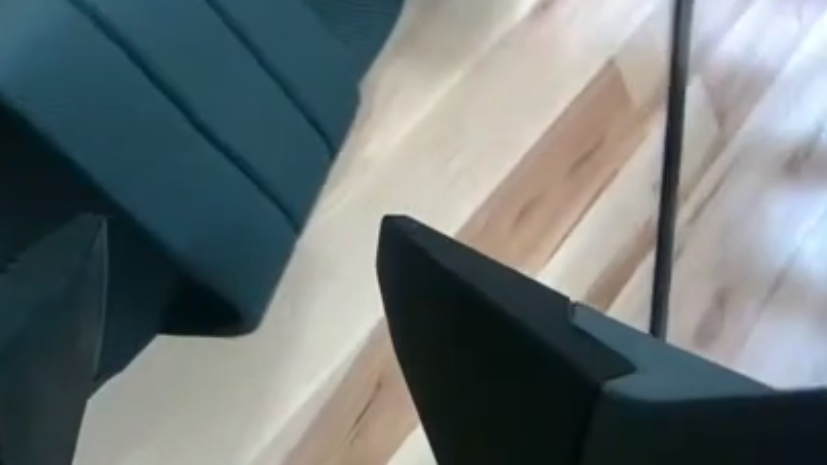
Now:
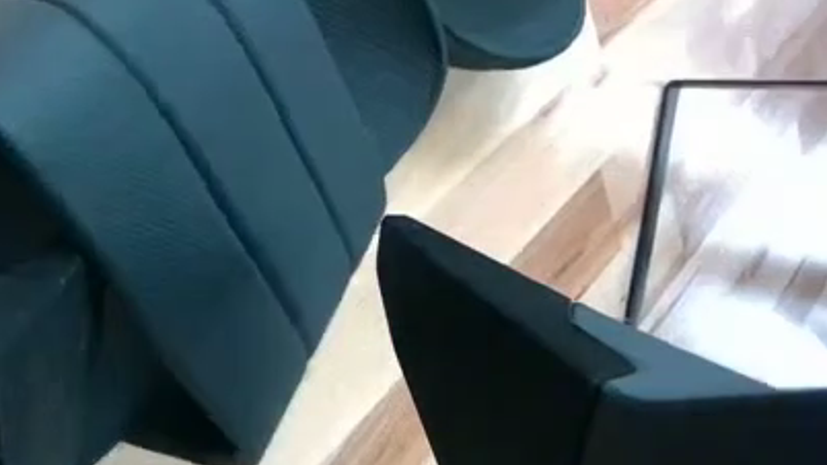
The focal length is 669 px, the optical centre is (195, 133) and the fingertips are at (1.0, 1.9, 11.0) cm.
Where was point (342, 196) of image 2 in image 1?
[318, 104]
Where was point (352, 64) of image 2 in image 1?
out of view
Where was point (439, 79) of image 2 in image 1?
out of view
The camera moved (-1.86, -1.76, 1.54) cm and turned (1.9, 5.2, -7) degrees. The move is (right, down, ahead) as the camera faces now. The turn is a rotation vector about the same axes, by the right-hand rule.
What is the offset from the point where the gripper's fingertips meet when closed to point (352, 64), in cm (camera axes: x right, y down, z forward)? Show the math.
Same point in image 1: out of view, so can't triangulate
Estimated depth ≈ 16.5 cm
Right of the camera = (x - centre x) × depth / focal length = (352 - 195) × 16.5 / 669 = 3.9 cm
Down from the camera = (y - centre y) × depth / focal length = (64 - 133) × 16.5 / 669 = -1.7 cm
Offset = (right, down, depth) - fingertips = (3.9, -1.7, 16.5) - (1.0, 1.9, 11.0) = (2.9, -3.6, 5.5) cm
Between the fingers? no
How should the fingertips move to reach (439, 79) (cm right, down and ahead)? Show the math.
Same point in image 1: out of view, so can't triangulate
Estimated depth ≈ 17.6 cm
Right of the camera = (x - centre x) × depth / focal length = (439 - 195) × 17.6 / 669 = 6.4 cm
Down from the camera = (y - centre y) × depth / focal length = (79 - 133) × 17.6 / 669 = -1.4 cm
Offset = (right, down, depth) - fingertips = (6.4, -1.4, 17.6) - (1.0, 1.9, 11.0) = (5.4, -3.3, 6.6) cm
Between the fingers? no
